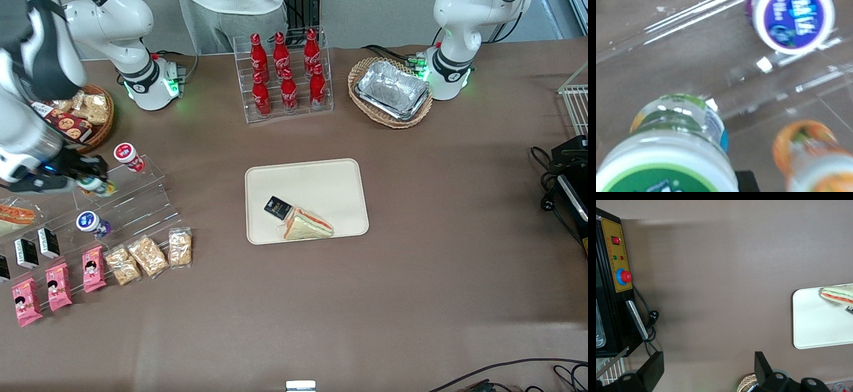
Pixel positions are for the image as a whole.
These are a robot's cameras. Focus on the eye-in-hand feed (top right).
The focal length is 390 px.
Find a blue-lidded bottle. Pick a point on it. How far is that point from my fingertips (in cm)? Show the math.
Where the fingertips would meet: pixel (671, 186), depth: about 15.5 cm
Blue-lidded bottle: pixel (792, 14), depth: about 27.7 cm
Ahead = object depth - fingertip depth = 27.7 - 15.5 = 12.2 cm
Right of the fingertips: about 7.9 cm
Down from the fingertips: about -8.1 cm
Total distance = sqrt(ahead^2 + right^2 + down^2) = sqrt(12.2^2 + 7.9^2 + (-8.1)^2) = 16.6 cm
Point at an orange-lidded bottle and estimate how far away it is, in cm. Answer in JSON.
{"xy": [830, 185], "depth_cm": 23.3}
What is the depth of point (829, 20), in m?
0.278
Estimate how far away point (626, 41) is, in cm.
45.3
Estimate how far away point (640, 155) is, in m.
0.122
